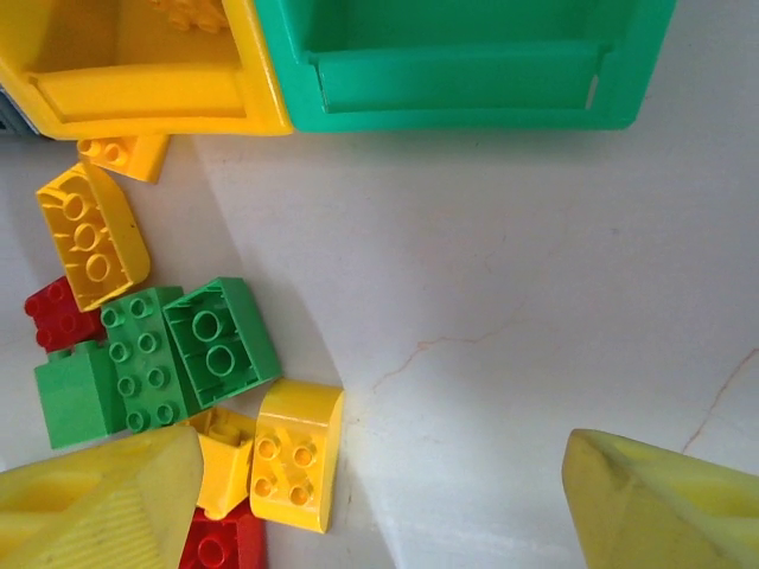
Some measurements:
**A person faces the camera. To push the red block @ (64, 326) toward the green brick @ (217, 326), which way should they slide it, their right or left?**
left

**To line the green brick @ (217, 326) up horizontally with the red block @ (64, 326) in the image, which way should it not slide, right or left?**
right

